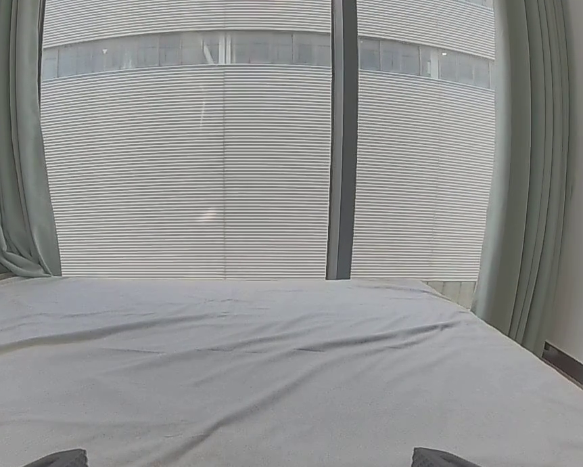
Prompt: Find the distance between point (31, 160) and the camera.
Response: about 125.3 centimetres

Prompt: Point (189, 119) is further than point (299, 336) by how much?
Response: about 59.7 centimetres

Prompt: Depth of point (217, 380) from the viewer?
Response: about 65.5 centimetres

